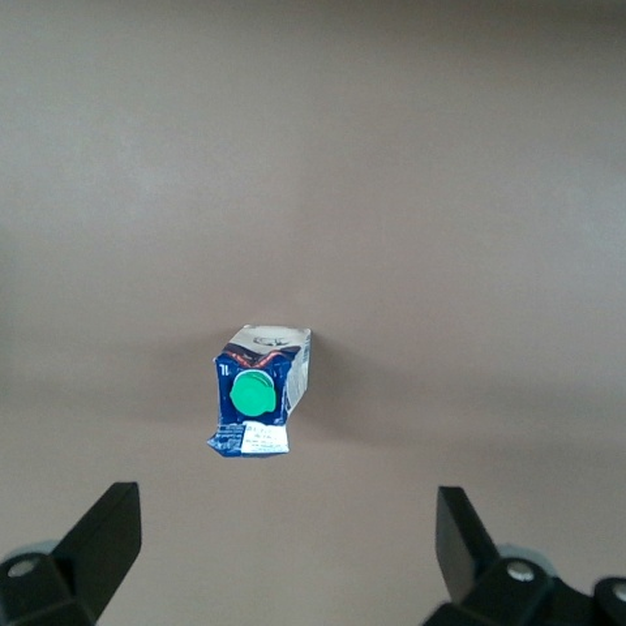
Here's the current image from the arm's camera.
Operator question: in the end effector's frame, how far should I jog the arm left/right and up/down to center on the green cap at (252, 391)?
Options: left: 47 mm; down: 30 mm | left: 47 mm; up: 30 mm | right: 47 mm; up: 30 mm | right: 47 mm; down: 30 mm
left: 47 mm; down: 30 mm
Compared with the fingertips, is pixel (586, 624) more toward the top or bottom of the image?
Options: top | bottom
bottom
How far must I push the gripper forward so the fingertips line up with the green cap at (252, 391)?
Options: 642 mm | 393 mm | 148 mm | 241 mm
241 mm
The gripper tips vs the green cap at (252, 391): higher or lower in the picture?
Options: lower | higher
lower
